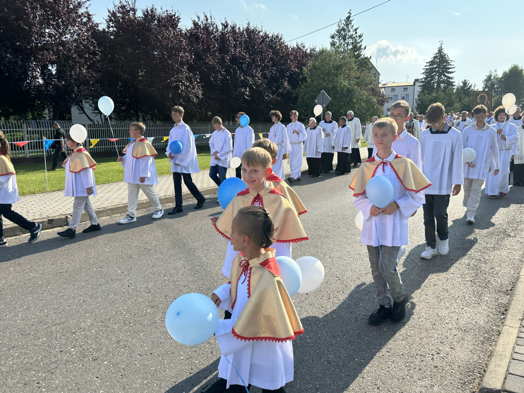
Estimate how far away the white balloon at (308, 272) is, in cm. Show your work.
Edges: (306, 256), (306, 293)
True span ≈ 24.9 cm
Span in the image = 293 - 256 = 37 px
Focal length ≈ 410 px
Depth = focal length × true span / span in the image = 410 × 24.9 / 37 = 275.9 cm
